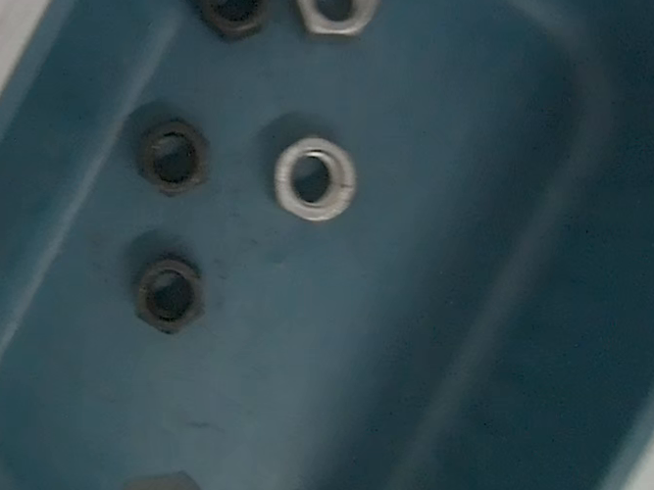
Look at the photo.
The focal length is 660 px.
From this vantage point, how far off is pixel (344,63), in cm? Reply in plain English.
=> Measured from the camera, pixel (344,63) is 21cm away.
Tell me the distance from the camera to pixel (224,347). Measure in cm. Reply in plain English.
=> The distance between the camera and pixel (224,347) comes out to 21cm.
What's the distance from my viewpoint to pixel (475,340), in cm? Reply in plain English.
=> In camera coordinates, pixel (475,340) has a depth of 23cm.
